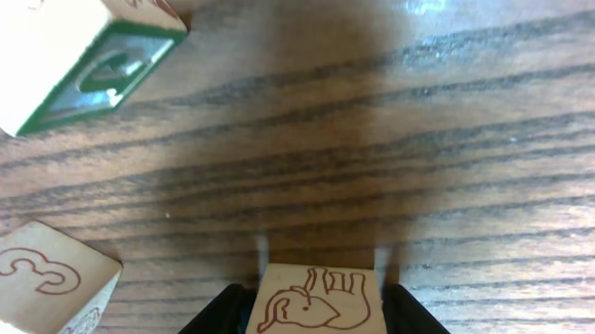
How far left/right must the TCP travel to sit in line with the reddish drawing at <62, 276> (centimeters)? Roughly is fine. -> Something like 6 cm left.
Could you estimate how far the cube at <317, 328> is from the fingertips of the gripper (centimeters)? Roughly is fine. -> The cube at <317, 328> is 2 cm away.
